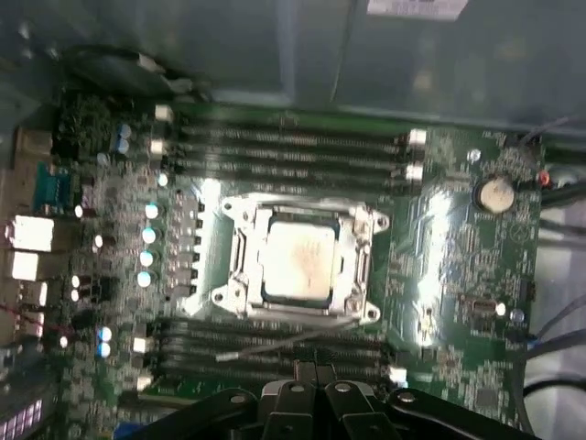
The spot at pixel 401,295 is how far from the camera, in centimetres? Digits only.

22.4

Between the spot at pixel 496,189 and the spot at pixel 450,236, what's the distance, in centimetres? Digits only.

3.9

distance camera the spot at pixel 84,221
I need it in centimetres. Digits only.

22.9

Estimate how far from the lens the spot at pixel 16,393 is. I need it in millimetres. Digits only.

202

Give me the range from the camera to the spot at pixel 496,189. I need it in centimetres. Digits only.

21.7

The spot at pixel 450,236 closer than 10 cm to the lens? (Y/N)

N.

